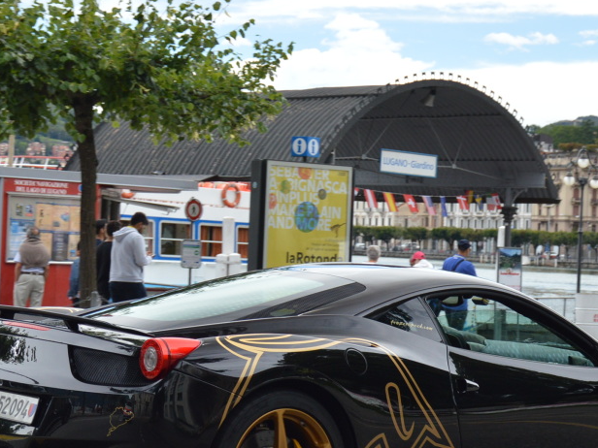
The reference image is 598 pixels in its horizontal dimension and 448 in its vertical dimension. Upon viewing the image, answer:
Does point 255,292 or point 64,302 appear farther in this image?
point 64,302

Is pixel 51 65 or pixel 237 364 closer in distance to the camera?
pixel 237 364

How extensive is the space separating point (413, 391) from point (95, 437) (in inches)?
58.6

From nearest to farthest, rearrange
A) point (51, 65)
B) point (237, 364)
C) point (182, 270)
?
point (237, 364) < point (51, 65) < point (182, 270)

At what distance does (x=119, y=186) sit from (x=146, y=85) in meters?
13.3

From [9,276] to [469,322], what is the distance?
1530cm

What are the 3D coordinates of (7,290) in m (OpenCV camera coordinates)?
(-4.72, 1.08, 20.46)

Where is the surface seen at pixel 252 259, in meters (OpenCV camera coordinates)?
(-0.63, 0.48, 17.31)

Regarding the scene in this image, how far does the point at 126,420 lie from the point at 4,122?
12.1 metres

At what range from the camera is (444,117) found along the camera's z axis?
5112 cm

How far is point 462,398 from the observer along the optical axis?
590 cm

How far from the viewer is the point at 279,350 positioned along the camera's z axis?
17.6ft

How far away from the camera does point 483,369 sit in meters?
6.03

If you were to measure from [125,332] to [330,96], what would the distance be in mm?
41250

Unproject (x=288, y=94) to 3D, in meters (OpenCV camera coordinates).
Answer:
(-0.39, -4.97, 48.81)

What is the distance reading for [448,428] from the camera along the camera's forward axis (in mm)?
5842

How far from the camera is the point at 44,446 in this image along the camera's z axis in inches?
202

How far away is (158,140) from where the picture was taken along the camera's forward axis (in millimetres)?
17251

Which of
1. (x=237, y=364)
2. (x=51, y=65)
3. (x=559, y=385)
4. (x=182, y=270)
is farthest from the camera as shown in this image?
(x=182, y=270)

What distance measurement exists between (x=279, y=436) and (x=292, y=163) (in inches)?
490

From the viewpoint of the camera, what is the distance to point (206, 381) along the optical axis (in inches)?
201

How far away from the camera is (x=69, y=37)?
15758 mm

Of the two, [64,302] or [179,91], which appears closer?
[179,91]
